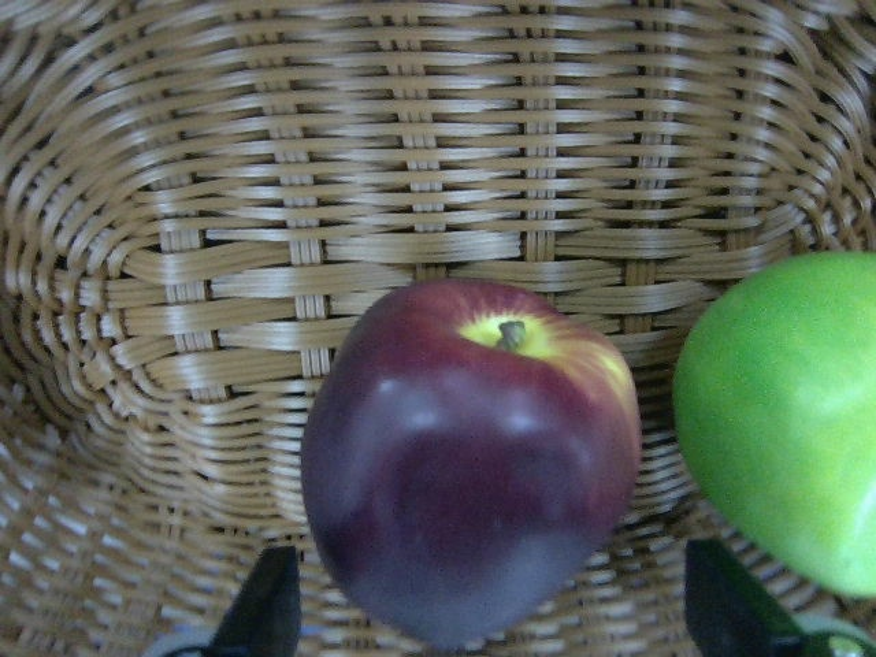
What's the grasp width for the red apple seen at (472, 445) in mm? Number only.
69
If you measured straight from the green apple seen at (774, 389) to the red apple seen at (472, 445) with a ruler, what would you get in mm? Number only.
72
the depth at the green apple seen at (774, 389) in mm? Number only.
143
depth from camera for the red apple seen at (472, 445)
Report lengths in mm. Number only.
123
